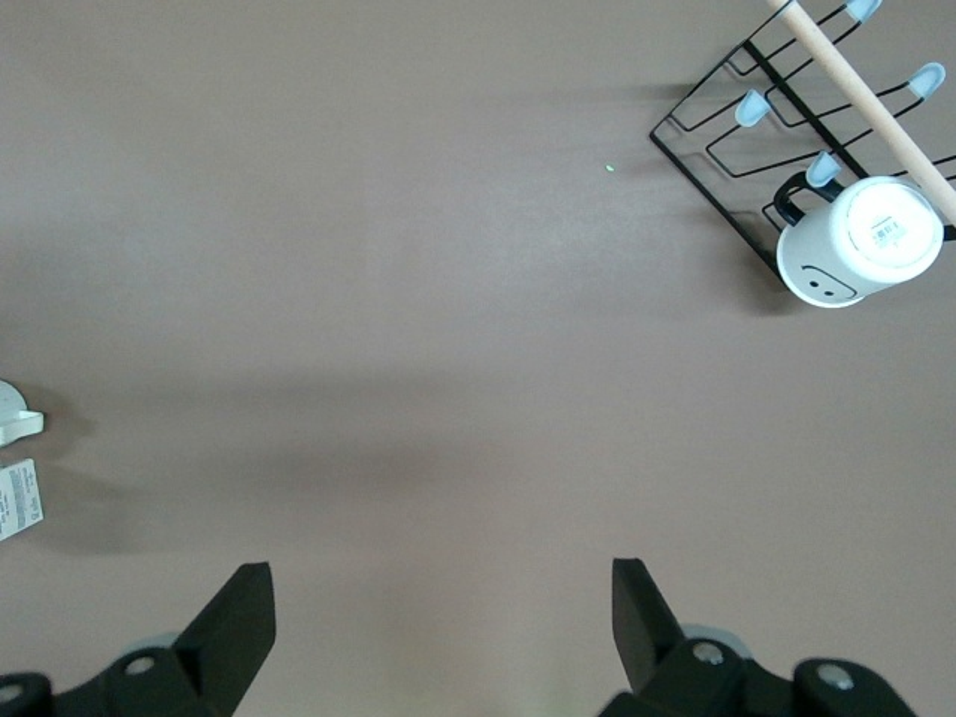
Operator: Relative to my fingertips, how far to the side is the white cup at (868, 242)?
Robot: Right 31.3 cm
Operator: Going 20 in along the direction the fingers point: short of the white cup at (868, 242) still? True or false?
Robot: False
